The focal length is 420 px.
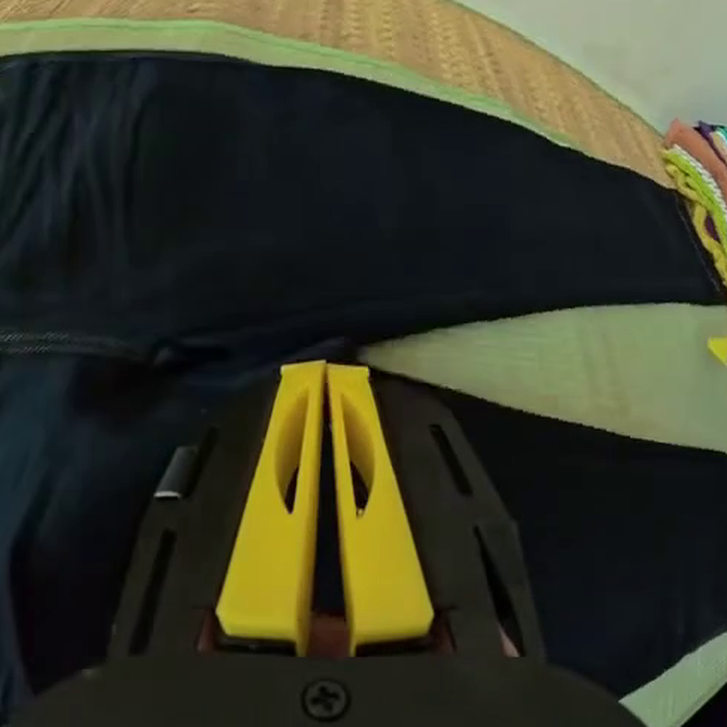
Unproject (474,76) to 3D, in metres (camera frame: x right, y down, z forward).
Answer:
(0.169, -0.421, 0.528)

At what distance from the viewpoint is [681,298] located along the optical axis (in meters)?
0.54

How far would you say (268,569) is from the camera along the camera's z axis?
6.7cm

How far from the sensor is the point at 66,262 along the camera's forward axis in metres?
0.22

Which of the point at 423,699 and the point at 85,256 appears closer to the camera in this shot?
the point at 423,699

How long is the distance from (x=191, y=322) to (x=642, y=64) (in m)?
1.09

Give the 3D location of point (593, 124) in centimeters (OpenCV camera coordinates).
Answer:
(43.1, -44.2, 64.5)

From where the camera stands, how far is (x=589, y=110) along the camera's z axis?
66.3 cm

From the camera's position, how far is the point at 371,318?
291 millimetres

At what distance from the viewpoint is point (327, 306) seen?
27.9 centimetres

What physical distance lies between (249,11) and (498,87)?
14.54 inches

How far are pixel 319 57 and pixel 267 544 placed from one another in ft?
1.73

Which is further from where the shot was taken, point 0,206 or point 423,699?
point 0,206

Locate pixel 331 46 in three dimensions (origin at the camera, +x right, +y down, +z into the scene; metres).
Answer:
(-0.032, -0.390, 0.433)

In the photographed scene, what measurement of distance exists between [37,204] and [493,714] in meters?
0.33

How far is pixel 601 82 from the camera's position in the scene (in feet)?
2.47

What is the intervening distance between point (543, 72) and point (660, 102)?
0.42 metres

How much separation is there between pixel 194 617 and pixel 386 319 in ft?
0.83

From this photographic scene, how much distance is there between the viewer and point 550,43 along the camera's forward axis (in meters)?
0.69

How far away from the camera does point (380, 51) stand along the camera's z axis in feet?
1.53
